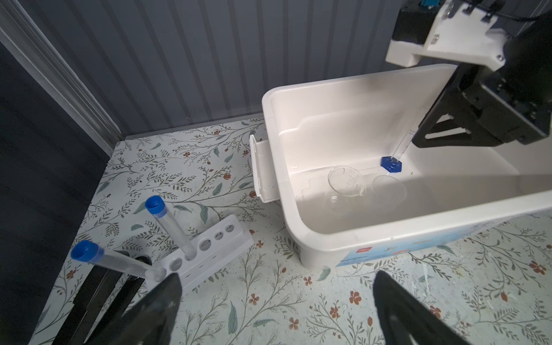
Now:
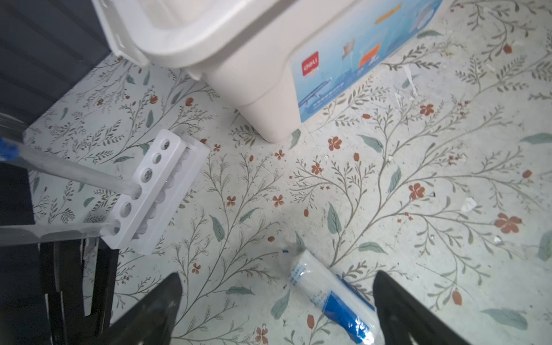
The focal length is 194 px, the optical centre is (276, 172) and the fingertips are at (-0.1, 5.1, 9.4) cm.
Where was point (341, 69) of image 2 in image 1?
[380, 253]
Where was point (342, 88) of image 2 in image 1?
[374, 259]
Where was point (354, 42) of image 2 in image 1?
[395, 247]
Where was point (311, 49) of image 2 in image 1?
[369, 246]
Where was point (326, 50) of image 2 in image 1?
[377, 247]
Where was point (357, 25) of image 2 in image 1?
[401, 243]
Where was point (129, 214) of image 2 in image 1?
[177, 270]
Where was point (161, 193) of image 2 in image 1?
[205, 262]
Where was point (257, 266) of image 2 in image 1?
out of view
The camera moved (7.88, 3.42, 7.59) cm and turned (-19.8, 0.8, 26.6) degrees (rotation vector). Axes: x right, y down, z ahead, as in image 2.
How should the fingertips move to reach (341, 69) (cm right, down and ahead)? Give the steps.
Same point in image 1: (380, 253)
Lens distortion: small, but non-square pixels can throw off triangulation
Estimated depth ~ 18.4 cm
Right of the camera ~ 6.2 cm
Down from the camera ~ -9.2 cm
From the fingertips = (right, down, depth) - fingertips = (6.2, -9.2, 18.4) - (-0.1, 5.1, 9.4) = (6.3, -14.3, 9.0) cm
Between the fingers? no
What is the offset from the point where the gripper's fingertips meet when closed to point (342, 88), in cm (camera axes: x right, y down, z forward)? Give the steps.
Same point in image 1: (374, 259)
Lens distortion: small, but non-square pixels can throw off triangulation
Estimated depth ~ 22.0 cm
Right of the camera ~ 7.5 cm
Down from the camera ~ -8.9 cm
From the fingertips = (right, down, depth) - fingertips = (7.5, -8.9, 22.0) - (-0.1, 5.1, 9.4) = (7.6, -14.0, 12.6) cm
Between the fingers? no
